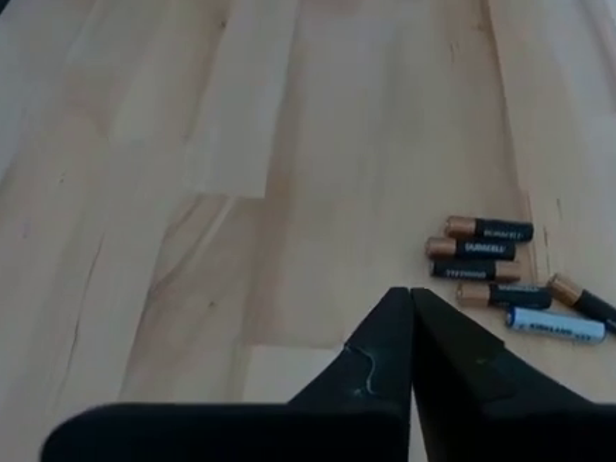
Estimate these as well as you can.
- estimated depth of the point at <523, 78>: 285 mm
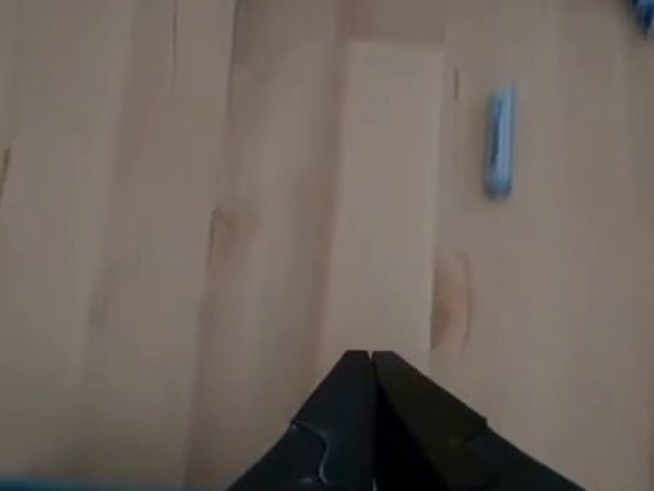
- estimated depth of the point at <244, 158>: 242 mm
